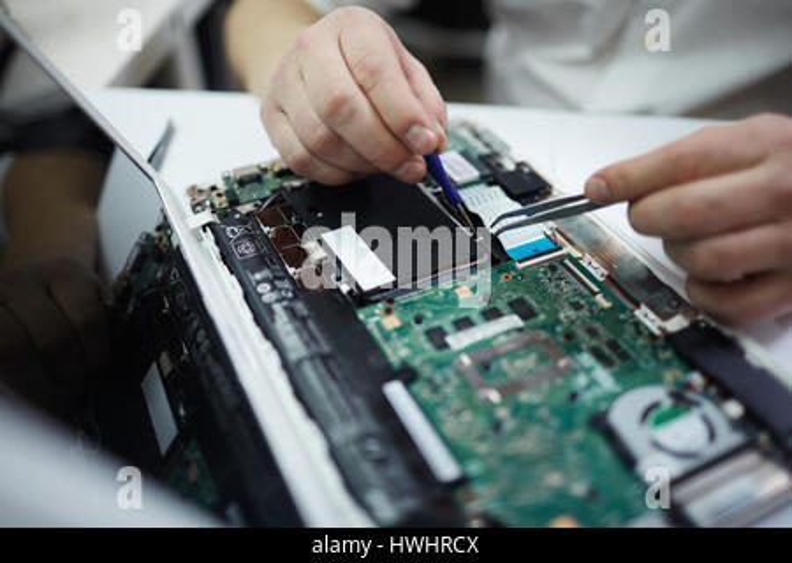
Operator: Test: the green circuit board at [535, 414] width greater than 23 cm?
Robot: no
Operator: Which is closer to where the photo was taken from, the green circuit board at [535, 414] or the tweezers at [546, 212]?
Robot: the green circuit board
